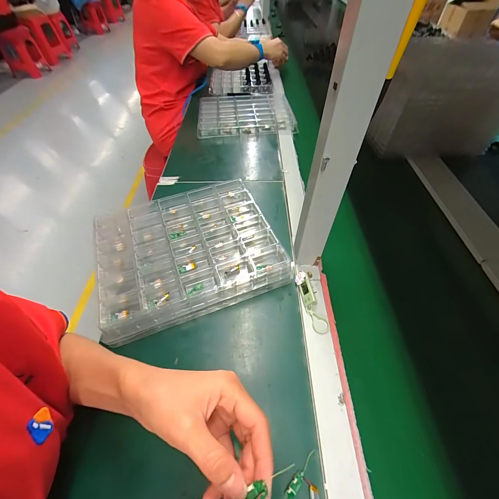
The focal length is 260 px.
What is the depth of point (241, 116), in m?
0.821
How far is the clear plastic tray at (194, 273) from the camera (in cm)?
46.2
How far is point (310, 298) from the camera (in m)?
0.399
